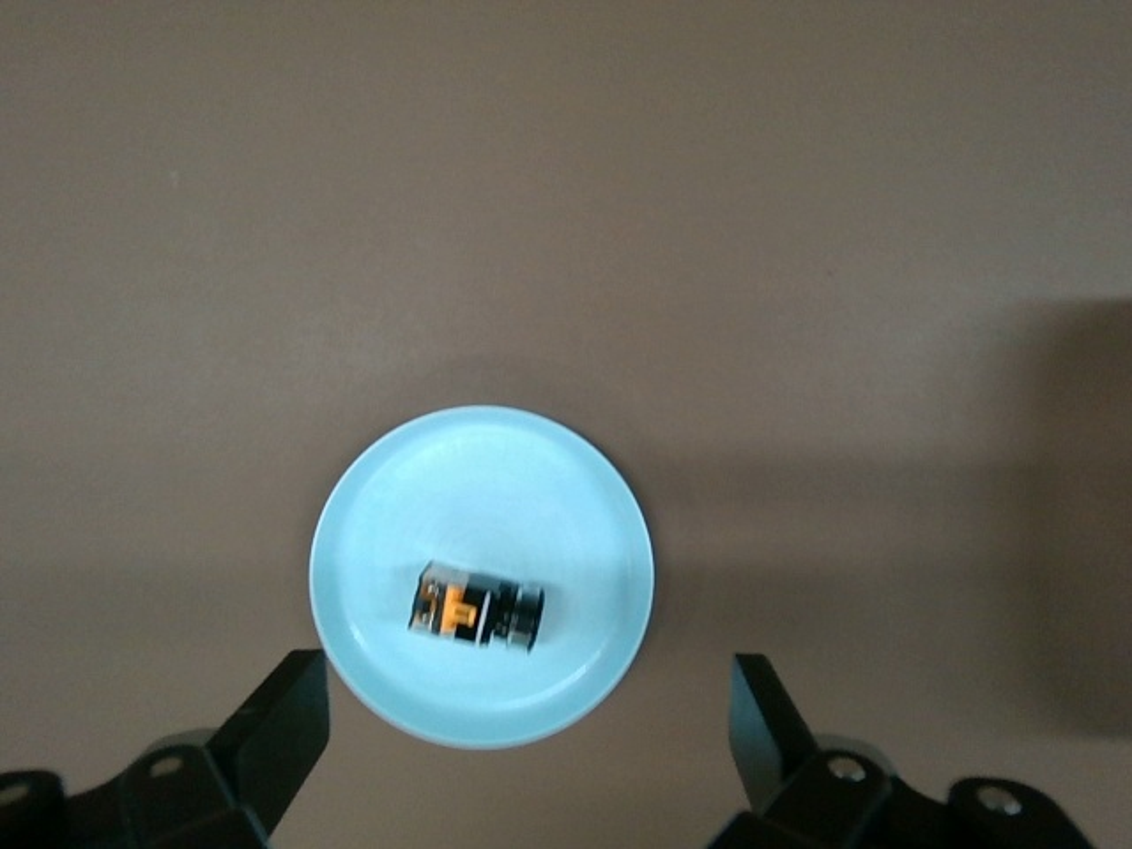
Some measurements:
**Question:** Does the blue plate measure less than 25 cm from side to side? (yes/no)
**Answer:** Yes.

